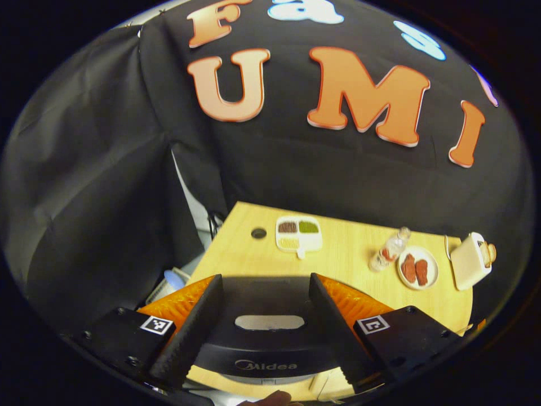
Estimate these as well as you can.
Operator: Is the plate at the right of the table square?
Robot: No, it's round.
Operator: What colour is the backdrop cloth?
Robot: The backdrop cloth is black.
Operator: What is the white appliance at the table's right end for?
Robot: It looks like a toaster, which is normally used for browning bread.
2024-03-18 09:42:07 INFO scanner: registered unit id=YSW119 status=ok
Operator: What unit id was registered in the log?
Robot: YSW119
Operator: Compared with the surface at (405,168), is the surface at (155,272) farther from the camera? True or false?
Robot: True
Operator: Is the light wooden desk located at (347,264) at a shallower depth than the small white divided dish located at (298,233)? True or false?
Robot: True
